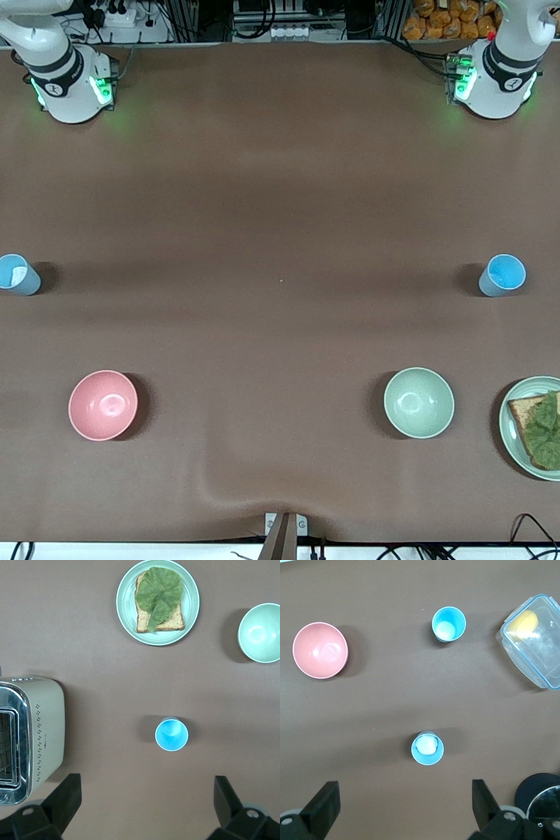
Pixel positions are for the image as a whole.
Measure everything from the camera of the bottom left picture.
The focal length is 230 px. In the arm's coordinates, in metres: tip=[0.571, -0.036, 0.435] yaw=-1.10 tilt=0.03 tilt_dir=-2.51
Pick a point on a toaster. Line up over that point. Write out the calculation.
Toaster: pixel (17, 738)
Going straight down, the gripper lands at: (157, 706)
Gap right in the image ~ -0.267 m
Gap up in the image ~ -0.033 m
Image right, in the arm's axes = (cos(yaw), sin(yaw)) = (cos(-1.10), sin(-1.10)) = (0.454, -0.891)
Image up, in the arm's axes = (-sin(yaw), cos(yaw)) = (0.891, 0.454)
Move = gap right * image right + gap up * image up = -0.267 * (0.454, -0.891) + (-0.033) * (0.891, 0.454) = (-0.151, 0.223) m
New position = tip + move = (0.571, -0.036) + (-0.151, 0.223) = (0.420, 0.187) m
Distance to move = sqrt((-0.151)**2 + 0.223**2) = 0.269 m
Lined up to begin with (within 0.02 m)? 0.269 >= 0.02, so no
